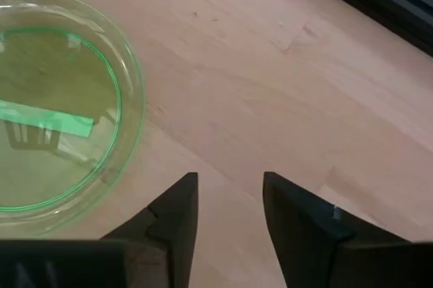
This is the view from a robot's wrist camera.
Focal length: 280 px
Should the hand be moved left or right to match up with the translucent lime plate @ (21, 115)?
Answer: Left
Let me know the depth of the translucent lime plate @ (21, 115). Measure in centimeters. Round it.
Answer: 18 cm
